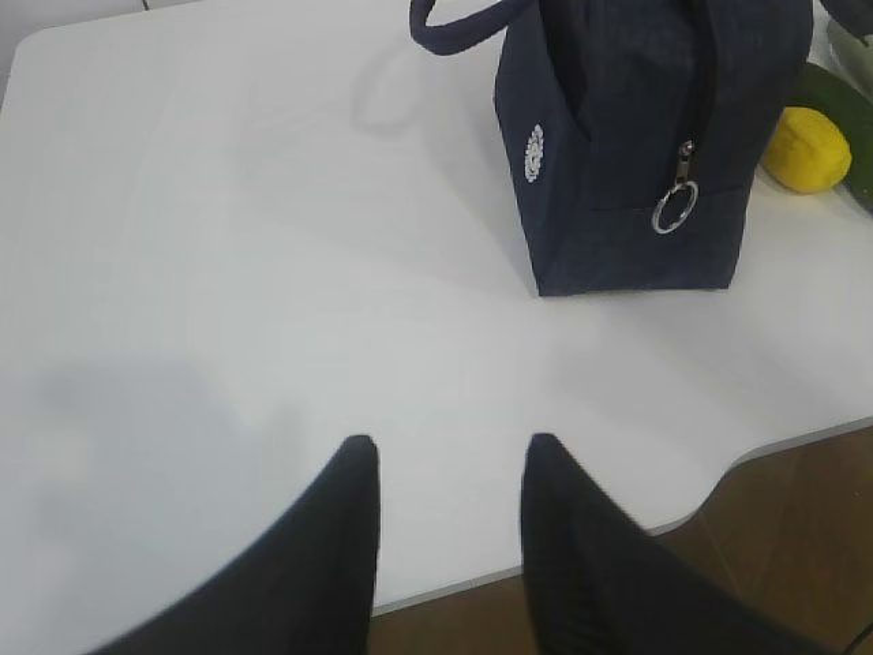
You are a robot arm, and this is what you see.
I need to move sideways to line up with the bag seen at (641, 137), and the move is 9.3 cm to the right.
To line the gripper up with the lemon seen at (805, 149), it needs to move 24.0 cm to the right.
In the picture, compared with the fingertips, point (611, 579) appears lower.
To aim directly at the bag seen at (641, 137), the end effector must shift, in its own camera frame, up.
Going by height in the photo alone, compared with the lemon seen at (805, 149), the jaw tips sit lower.
